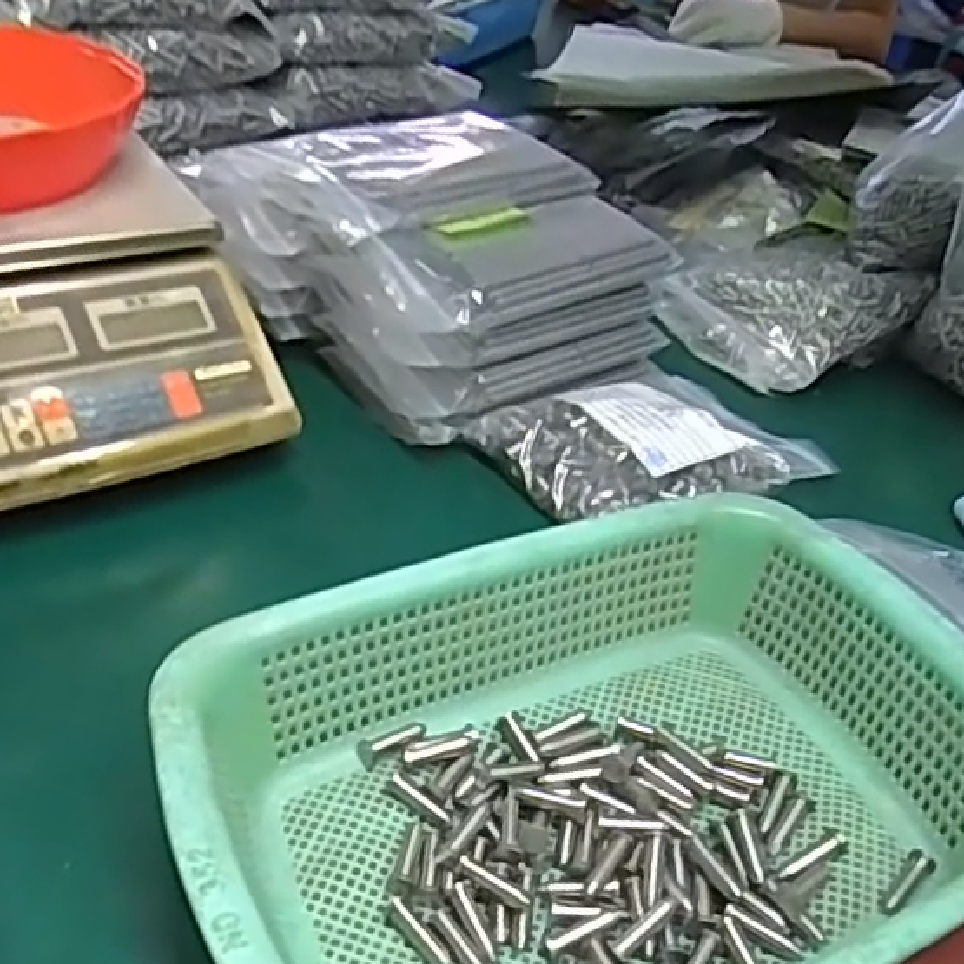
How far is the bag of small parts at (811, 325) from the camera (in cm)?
74.4
